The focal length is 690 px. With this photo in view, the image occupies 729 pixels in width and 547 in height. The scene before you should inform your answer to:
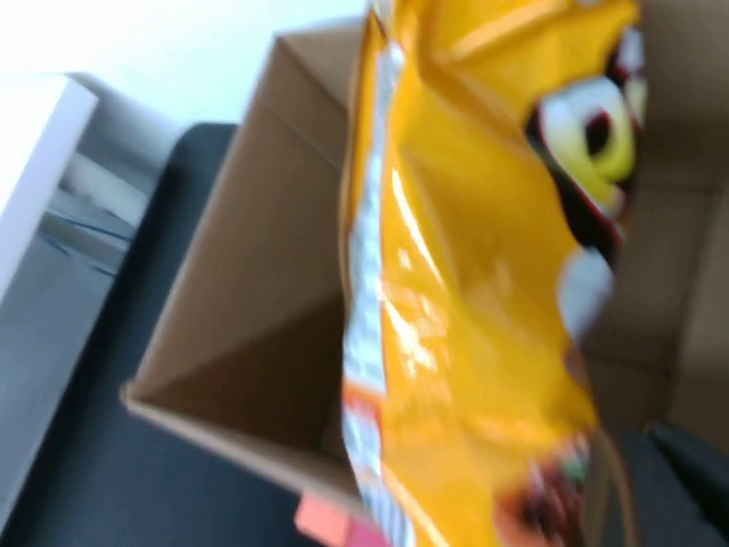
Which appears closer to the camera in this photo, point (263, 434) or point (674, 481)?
point (674, 481)

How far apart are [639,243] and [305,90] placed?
0.212m

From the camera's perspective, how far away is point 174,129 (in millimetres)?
633

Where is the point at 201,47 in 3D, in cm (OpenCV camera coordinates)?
(-11.0, -16.5, 47.4)

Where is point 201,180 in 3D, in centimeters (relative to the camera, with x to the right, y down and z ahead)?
(-14.3, -9.6, 61.4)

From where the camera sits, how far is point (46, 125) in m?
0.631

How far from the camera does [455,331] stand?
15.6cm

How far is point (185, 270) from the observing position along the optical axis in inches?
14.68

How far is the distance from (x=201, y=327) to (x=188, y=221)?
0.239 metres

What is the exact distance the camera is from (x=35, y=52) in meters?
0.565

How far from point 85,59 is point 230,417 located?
1.067ft

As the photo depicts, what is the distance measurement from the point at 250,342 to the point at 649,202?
9.56 inches

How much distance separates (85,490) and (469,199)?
47.1 cm

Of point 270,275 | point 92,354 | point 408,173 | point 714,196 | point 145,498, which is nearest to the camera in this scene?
point 408,173

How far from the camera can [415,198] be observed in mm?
163

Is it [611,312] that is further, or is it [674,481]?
[611,312]

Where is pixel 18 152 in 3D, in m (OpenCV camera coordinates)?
(-0.315, -0.125, 0.639)

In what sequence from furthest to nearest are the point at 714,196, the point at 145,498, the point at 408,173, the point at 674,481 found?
the point at 145,498 > the point at 714,196 > the point at 408,173 > the point at 674,481

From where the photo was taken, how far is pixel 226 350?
0.399 m

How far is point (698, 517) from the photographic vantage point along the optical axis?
0.282ft

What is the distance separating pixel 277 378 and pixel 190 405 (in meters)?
0.071

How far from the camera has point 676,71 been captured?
0.317 m

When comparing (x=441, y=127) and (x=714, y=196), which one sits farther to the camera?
(x=714, y=196)
